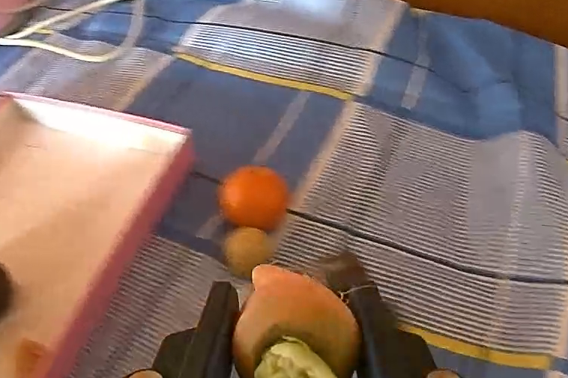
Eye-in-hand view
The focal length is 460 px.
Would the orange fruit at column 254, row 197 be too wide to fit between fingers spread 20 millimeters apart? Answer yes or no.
yes
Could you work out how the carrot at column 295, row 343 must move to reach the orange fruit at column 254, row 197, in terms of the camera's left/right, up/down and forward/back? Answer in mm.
left by 21, then up by 21, then forward by 160
